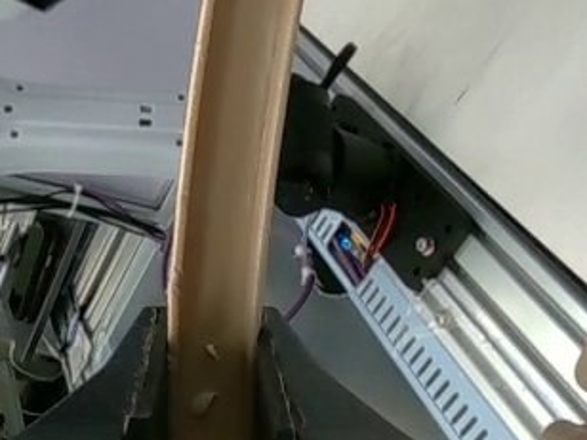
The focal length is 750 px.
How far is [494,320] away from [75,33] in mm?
512

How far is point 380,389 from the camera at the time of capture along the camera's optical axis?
0.577 metres

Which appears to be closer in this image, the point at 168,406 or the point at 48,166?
the point at 168,406

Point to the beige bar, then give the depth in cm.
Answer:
[231,134], 11.6 cm

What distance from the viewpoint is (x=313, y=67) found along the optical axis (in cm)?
72.9

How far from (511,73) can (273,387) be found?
48.7 centimetres

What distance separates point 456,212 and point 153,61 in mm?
422

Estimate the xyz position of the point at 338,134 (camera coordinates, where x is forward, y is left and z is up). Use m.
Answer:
(0.563, -0.032, 0.064)

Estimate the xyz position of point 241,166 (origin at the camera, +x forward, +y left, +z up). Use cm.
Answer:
(11.7, 0.8, 0.8)

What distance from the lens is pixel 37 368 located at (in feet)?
3.874

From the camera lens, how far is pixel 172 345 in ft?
0.392

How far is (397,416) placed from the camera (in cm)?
55.8

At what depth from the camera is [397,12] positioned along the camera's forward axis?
653mm

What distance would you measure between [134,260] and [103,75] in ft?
0.827

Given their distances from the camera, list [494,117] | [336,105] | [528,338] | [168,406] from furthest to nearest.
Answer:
[336,105] > [494,117] > [528,338] > [168,406]

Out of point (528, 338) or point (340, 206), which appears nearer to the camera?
point (528, 338)

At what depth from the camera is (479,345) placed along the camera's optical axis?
51.0 cm

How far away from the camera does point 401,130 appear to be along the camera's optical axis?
61.4 cm
